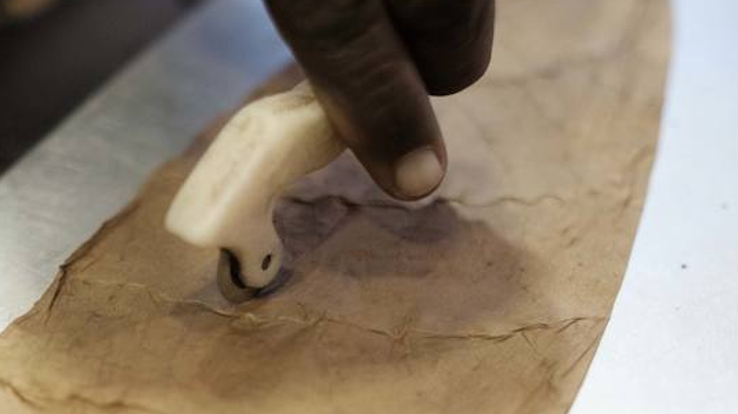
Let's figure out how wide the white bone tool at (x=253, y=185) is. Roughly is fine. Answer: Around 2 centimeters.
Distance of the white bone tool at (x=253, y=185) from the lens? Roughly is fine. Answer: Around 35 centimeters.
